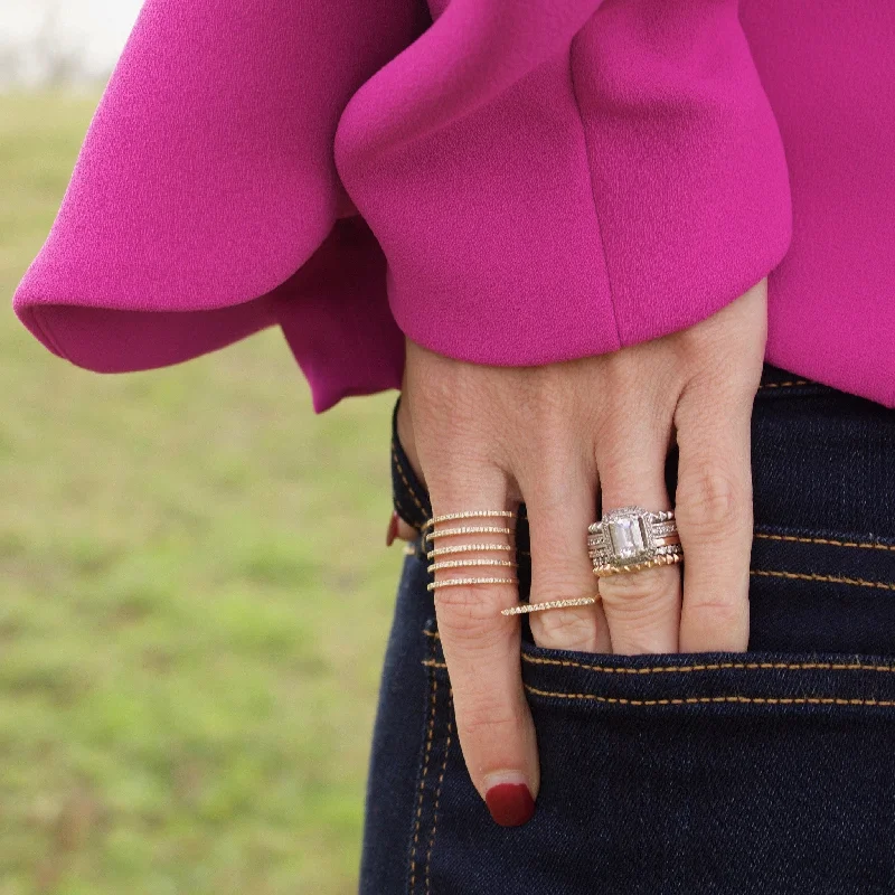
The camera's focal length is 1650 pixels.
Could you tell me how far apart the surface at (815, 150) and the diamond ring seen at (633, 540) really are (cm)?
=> Approx. 9 cm
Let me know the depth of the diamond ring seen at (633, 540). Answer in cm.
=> Approx. 34 cm
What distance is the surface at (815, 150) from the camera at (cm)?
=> Approx. 36 cm
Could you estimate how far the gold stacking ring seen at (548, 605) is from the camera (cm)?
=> Approx. 35 cm
